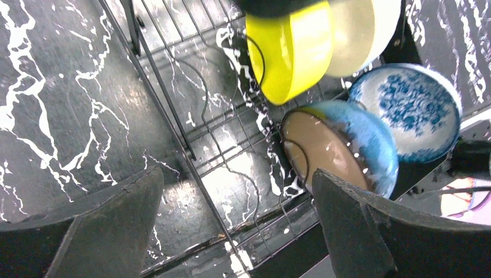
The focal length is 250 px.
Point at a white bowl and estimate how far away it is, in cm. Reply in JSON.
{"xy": [365, 17], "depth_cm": 19.6}
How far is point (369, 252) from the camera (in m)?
0.08
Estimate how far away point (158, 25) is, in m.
0.25
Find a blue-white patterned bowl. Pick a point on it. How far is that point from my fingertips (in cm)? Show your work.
Where the fingertips would meet: pixel (236, 171), depth ≈ 14.9 cm
Blue-white patterned bowl: pixel (401, 91), depth ≈ 30.0 cm
Forward = object depth - fingertip depth = 30.0 - 14.9 = 15.1 cm
Right of the fingertips ≈ 19.6 cm
Down from the fingertips ≈ -7.8 cm
Distance = √(forward² + right² + down²) = √(15.1² + 19.6² + (-7.8)²) = 25.9 cm
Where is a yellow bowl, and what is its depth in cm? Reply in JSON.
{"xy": [293, 37], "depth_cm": 17.5}
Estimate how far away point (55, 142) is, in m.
0.23
